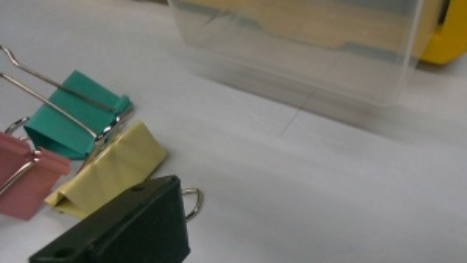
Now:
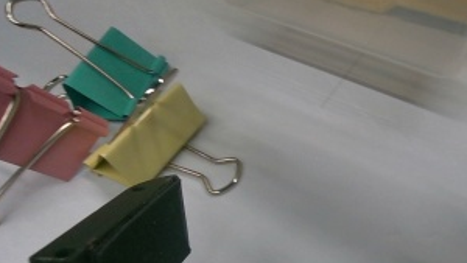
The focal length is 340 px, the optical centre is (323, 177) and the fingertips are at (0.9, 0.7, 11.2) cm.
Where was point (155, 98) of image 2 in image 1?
[115, 135]
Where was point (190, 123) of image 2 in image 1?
[151, 158]
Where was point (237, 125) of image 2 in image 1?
[197, 157]
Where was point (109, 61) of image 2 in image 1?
[72, 102]
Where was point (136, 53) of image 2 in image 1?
[99, 94]
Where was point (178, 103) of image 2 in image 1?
[138, 139]
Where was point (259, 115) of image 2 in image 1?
[219, 147]
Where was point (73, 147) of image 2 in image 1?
[34, 186]
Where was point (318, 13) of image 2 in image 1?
[275, 51]
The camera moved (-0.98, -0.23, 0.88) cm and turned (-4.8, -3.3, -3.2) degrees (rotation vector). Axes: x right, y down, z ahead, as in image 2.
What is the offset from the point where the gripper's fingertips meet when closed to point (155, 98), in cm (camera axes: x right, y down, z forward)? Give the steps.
In image 1: (115, 135)
Lens distortion: small
Without the rotation = (115, 135) rotated by (4.8, 3.3, 3.2) degrees = (142, 97)
Shift in x = 142 − 155 = -13 px
Pixels from centre = 142 − 323 = -181 px
Depth = (focal length × move right − pixels from centre × move ahead) / shift = (340 × (-0.98) − (-181) × 0.88) / (-13) = (-333.2 − (-159.28)) / (-13) = -173.92 / (-13) = 13.4 cm
Right of the camera = (x − centre x) × depth / focal length = (155 − 323) × 13.4 / 340 = -6.6 cm
Down from the camera = (y − centre y) × depth / focal length = (98 − 177) × 13.4 / 340 = -3.1 cm
Offset = (right, down, depth) − fingertips = (-6.6, -3.1, 13.4) − (0.9, 0.7, 11.2) = (-7.5, -3.8, 2.2) cm
If I closed now, would that point be between the fingertips? no
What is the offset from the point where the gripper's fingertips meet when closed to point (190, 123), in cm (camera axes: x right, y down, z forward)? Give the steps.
In image 1: (151, 158)
Lens distortion: small, but the point shifts too little to triangulate reliably
Depth ≈ 14.0 cm
Right of the camera = (x − centre x) × depth / focal length = (190 − 323) × 14.0 / 340 = -5.5 cm
Down from the camera = (y − centre y) × depth / focal length = (123 − 177) × 14.0 / 340 = -2.2 cm
Offset = (right, down, depth) − fingertips = (-5.5, -2.2, 14.0) − (0.9, 0.7, 11.2) = (-6.4, -2.9, 2.8) cm
If I closed now, would that point be between the fingertips? no
